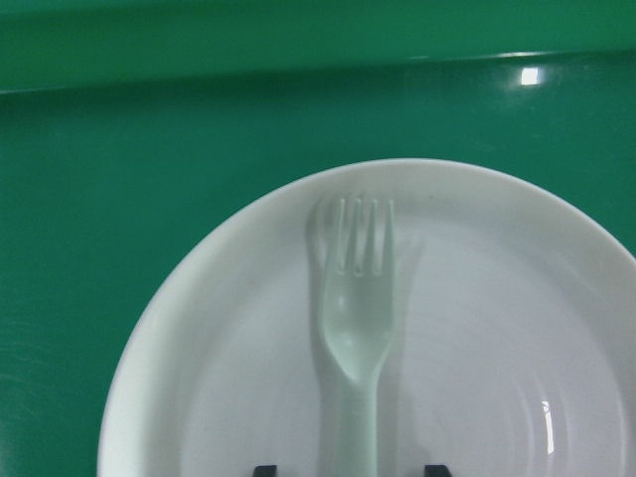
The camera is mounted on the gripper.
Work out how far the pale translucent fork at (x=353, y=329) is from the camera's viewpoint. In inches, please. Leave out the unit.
6.0
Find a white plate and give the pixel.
(x=497, y=348)
